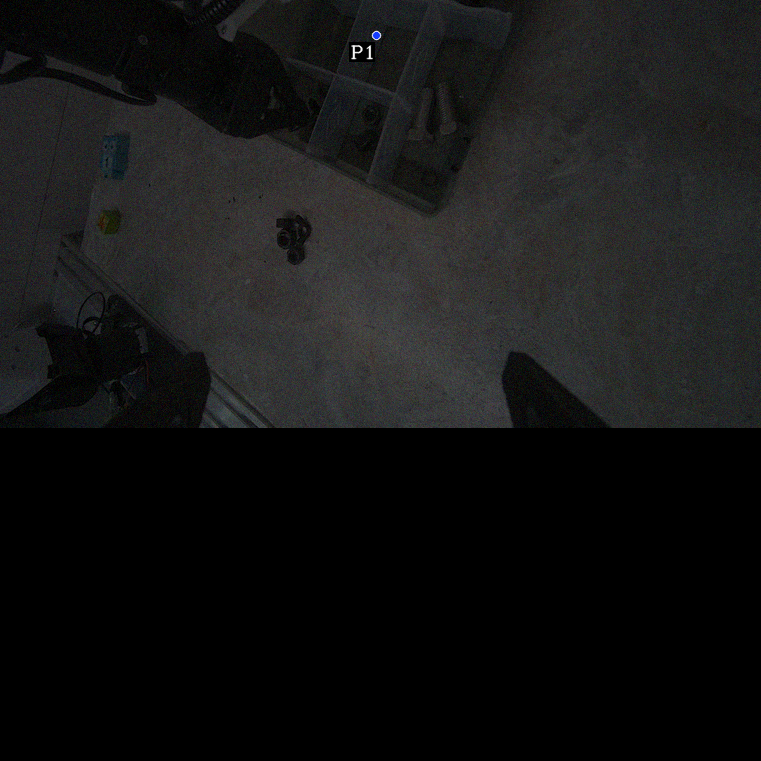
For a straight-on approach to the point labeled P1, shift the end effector 2.7 cm to the right and 8.5 cm up.
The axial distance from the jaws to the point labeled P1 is 28.6 cm.
